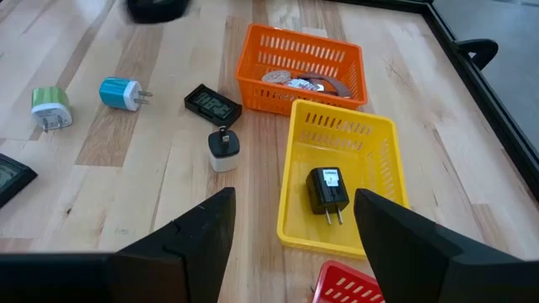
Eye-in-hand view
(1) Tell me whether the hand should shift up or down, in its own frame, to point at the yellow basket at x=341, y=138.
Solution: Down
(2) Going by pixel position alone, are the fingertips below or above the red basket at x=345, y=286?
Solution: Above
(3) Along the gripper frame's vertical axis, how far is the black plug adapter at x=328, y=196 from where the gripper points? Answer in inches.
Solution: 2.9 in down
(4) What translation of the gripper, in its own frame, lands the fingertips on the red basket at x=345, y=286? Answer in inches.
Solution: 1.9 in right, 4.6 in down, 2.6 in forward
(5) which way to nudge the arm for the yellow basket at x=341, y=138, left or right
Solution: Right
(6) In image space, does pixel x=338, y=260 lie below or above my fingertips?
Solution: Below
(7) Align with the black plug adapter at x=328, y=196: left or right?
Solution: Right
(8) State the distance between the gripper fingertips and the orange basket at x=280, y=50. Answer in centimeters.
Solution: Around 31.5 cm
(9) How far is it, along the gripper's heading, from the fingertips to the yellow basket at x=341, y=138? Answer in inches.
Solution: Around 8.4 in
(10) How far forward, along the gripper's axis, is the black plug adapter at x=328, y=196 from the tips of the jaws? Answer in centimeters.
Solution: Around 13.2 cm
